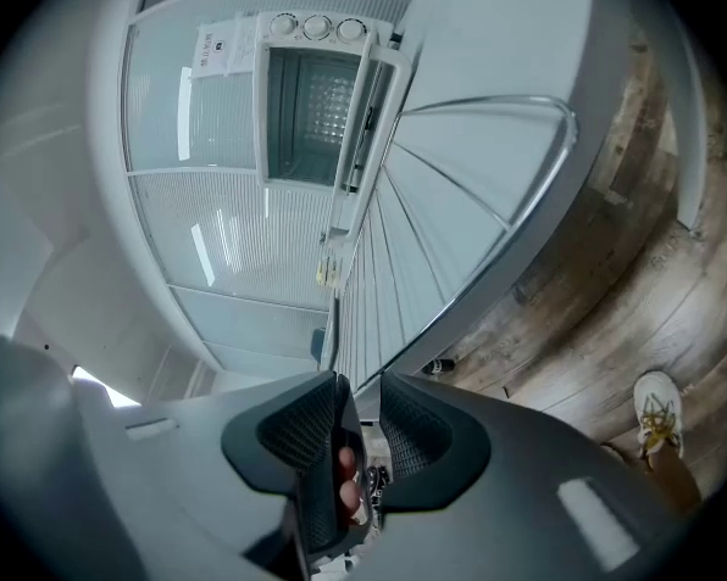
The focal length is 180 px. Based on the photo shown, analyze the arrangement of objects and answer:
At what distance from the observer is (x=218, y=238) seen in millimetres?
1034

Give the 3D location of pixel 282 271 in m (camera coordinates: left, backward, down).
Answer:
(0.594, -1.275, -0.142)

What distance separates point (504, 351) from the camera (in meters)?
0.690

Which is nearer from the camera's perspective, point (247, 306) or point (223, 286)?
point (223, 286)

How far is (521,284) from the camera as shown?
66.4 centimetres

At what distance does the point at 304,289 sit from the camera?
1.415m

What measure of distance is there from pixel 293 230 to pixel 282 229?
70 mm

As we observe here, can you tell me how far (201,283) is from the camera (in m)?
1.298

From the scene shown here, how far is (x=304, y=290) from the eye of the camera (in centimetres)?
142.7

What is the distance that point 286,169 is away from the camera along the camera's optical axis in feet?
1.447

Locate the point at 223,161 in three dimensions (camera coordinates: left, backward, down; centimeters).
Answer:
(75.1, -71.6, -70.0)

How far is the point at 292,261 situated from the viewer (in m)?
1.221

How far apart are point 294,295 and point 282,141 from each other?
120.3 centimetres

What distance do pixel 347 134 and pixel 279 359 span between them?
106.17 inches

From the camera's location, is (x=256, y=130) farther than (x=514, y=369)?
No

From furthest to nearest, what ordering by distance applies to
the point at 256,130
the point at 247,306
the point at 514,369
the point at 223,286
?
the point at 247,306, the point at 223,286, the point at 514,369, the point at 256,130

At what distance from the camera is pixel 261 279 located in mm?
1317

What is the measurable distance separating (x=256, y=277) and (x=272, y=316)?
0.488 metres

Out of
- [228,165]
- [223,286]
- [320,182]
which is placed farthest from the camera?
[223,286]

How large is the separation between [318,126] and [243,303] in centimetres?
155.4

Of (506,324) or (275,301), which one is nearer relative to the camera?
(506,324)

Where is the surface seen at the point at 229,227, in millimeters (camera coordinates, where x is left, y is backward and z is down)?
(862, -992, -409)

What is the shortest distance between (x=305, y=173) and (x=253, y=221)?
75.0 cm
